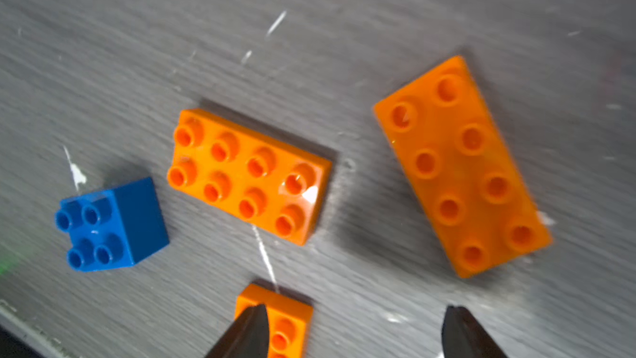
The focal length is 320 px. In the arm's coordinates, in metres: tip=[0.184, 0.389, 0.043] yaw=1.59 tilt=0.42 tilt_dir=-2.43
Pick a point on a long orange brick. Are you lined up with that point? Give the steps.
Long orange brick: pixel (279, 346)
Going straight down, the gripper lands at: (388, 268)
Gap right in the image ~ -0.041 m
Gap up in the image ~ -0.031 m
Image right, in the arm's axes = (cos(yaw), sin(yaw)) = (cos(1.59), sin(1.59)) = (-0.019, 1.000)
Image up, in the arm's axes = (-sin(yaw), cos(yaw)) = (-1.000, -0.019)
Move = gap right * image right + gap up * image up = -0.041 * (-0.019, 1.000) + (-0.031) * (-1.000, -0.019) = (0.032, -0.040) m
Target = tip + move = (0.184, 0.389) + (0.032, -0.040) = (0.216, 0.349) m
Length of the move = sqrt(0.032**2 + (-0.040)**2) = 0.051 m
Lined up (within 0.02 m)? 0.051 >= 0.02, so no
